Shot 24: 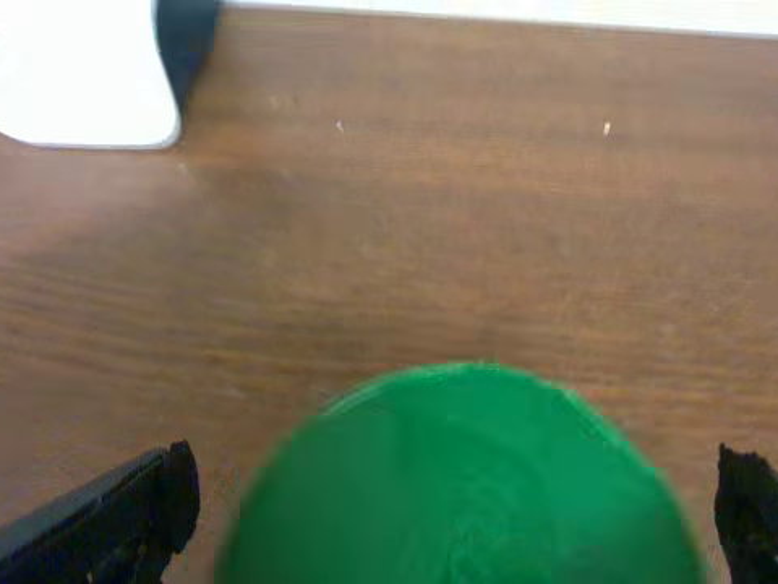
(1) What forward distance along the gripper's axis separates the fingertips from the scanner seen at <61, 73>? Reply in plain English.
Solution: The scanner seen at <61, 73> lies ahead of the gripper tips, along the gripper axis, by 16.4 cm.
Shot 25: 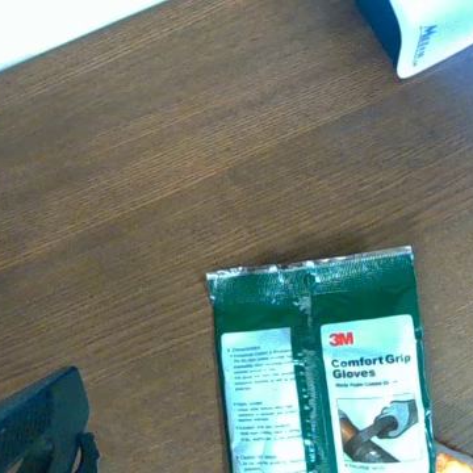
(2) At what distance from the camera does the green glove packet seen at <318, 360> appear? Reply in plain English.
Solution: Measured from the camera, the green glove packet seen at <318, 360> is 28.0 cm away.
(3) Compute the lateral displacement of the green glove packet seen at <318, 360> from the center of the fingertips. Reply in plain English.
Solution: With respect to the gripper tips, the lateral displacement of the green glove packet seen at <318, 360> is 1.3 cm to the right.
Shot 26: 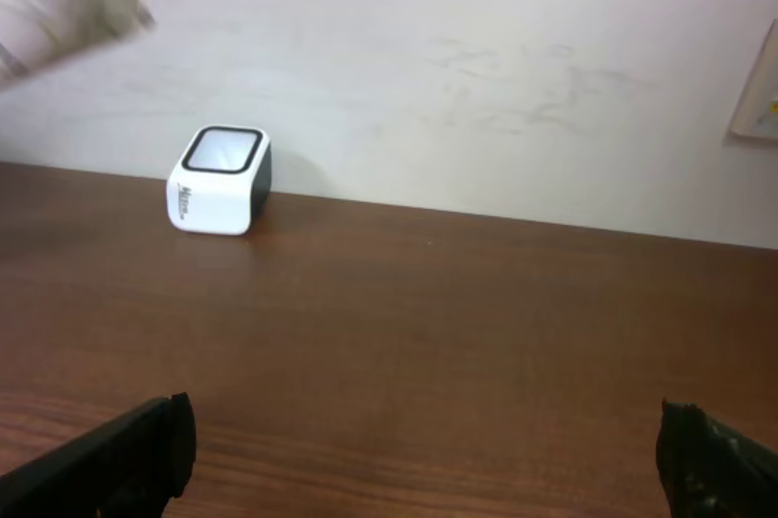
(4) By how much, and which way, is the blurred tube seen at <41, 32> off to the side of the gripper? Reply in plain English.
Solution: Compared with the fingertips, the blurred tube seen at <41, 32> sits off to the side by 17.1 cm to the left.
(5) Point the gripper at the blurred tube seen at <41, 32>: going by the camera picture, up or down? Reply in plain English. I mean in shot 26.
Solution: In the camera picture, the vertical way to aim at the blurred tube seen at <41, 32> is up.
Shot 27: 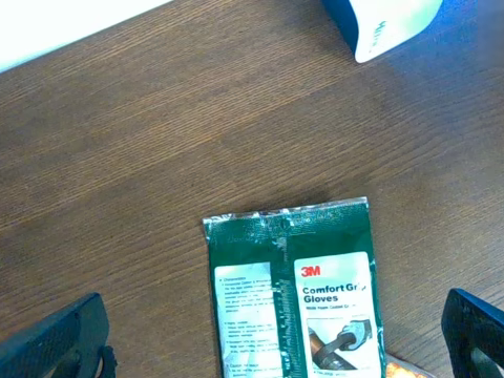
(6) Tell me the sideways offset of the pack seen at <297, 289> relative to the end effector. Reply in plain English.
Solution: The horizontal offset in the image from the tool tip to the pack seen at <297, 289> is 1.7 cm to the right.
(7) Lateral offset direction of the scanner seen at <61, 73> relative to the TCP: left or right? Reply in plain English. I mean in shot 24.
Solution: The scanner seen at <61, 73> lies to the gripper's left.
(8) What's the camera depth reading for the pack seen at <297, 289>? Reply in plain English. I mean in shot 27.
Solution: The distance from the camera to the pack seen at <297, 289> is 27.9 cm.
